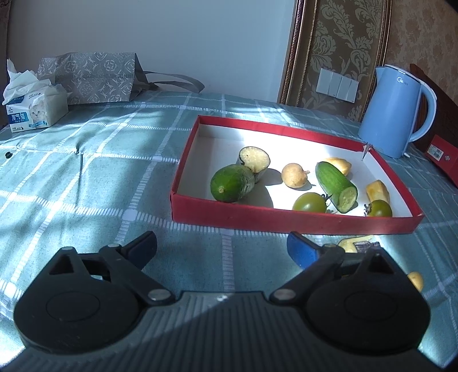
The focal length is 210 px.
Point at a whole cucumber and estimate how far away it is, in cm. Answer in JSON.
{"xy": [232, 183], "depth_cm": 16.0}
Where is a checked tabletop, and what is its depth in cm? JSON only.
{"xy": [86, 160], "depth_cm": 24.3}
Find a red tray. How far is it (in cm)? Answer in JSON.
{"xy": [286, 222], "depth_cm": 17.8}
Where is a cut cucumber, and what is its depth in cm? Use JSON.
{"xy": [336, 186], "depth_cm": 21.8}
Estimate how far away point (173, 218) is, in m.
0.185
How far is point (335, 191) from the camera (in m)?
0.217
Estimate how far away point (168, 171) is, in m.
0.244
